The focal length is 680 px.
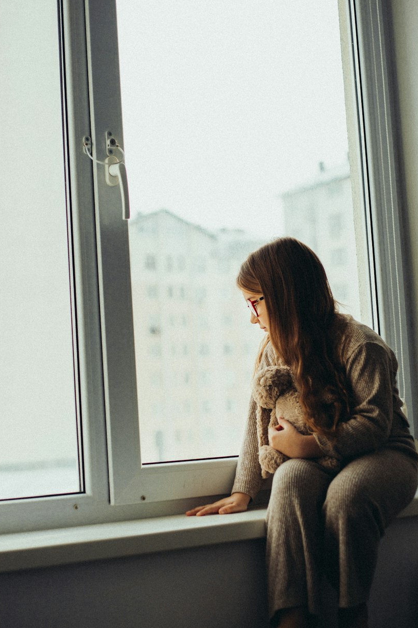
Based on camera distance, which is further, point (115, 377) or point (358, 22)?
point (358, 22)

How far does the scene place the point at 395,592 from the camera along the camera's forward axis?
1.36 meters

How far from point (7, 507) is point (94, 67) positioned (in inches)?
34.2

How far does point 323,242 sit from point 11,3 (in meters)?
0.85

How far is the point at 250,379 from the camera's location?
59.6 inches

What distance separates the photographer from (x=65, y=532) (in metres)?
1.21

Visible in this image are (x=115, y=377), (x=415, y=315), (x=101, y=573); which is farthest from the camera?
(x=415, y=315)

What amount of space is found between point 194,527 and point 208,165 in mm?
767

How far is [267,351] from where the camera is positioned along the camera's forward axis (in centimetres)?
144

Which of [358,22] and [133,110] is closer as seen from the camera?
[133,110]

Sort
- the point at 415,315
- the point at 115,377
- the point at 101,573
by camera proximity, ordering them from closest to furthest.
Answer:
1. the point at 101,573
2. the point at 115,377
3. the point at 415,315

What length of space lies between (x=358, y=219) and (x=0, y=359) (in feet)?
3.01

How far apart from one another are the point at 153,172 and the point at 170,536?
73cm

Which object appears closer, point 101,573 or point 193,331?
point 101,573

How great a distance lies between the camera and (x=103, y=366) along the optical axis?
52.2 inches

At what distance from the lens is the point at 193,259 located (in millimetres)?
1467

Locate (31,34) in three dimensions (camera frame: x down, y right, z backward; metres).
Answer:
(-0.56, -0.35, -1.35)

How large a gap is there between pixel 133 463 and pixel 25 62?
820 millimetres

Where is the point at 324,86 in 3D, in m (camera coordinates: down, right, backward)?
(-0.56, 0.28, -1.66)

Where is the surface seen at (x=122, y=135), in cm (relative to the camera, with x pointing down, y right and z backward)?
(-37, -18, -139)

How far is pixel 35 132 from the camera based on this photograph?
4.40ft

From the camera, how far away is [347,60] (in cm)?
170

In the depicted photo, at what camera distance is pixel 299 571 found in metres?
1.16
